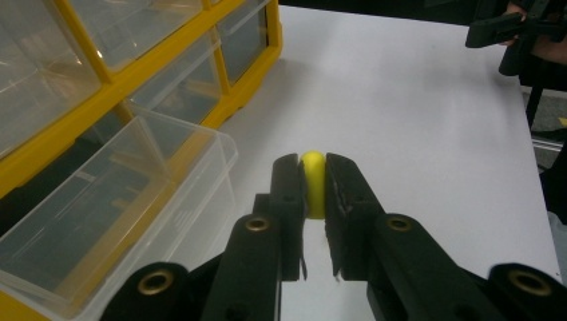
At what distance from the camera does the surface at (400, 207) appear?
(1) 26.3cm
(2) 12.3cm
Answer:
1
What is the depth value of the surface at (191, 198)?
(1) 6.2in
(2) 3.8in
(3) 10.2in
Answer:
1
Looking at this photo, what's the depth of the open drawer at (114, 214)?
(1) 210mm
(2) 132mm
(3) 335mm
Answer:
1
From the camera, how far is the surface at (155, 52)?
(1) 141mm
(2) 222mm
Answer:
2
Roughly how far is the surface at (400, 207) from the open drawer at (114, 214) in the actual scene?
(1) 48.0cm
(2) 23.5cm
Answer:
2
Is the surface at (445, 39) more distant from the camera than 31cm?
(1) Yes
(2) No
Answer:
1
